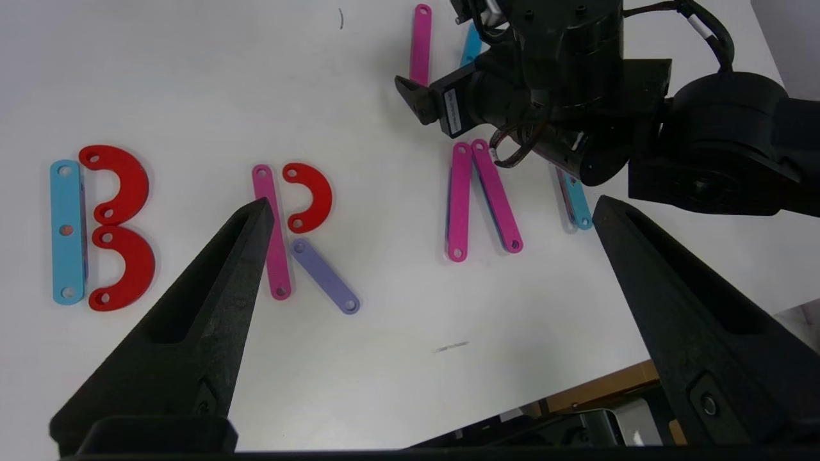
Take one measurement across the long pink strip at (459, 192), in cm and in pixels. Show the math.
Real span ≈ 13.2 cm
Endpoints: (456, 261), (462, 142)
Apparent span = √((462 - 456)² + (261 - 142)²) = 119 px
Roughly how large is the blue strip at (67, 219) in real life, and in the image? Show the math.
Real span ≈ 12.1 cm
Endpoints: (66, 160), (70, 304)
Apparent span = √((70 - 66)² + (304 - 160)²) = 144 px
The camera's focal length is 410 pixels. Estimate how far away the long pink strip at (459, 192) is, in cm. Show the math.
Depth = focal length × real span / apparent span = 410 × 13.2 / 119 = 45.5 cm
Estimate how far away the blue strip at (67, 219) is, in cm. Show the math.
Depth = focal length × real span / apparent span = 410 × 12.1 / 144 = 34.5 cm
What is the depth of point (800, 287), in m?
0.544
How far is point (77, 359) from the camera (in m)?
0.323
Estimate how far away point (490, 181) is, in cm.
44.8
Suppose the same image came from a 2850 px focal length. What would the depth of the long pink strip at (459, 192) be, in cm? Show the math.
Depth = focal length × real span / apparent span = 2850 × 13.2 / 119 = 316.1 cm
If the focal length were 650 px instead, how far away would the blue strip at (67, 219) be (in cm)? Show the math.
Depth = focal length × real span / apparent span = 650 × 12.1 / 144 = 54.6 cm
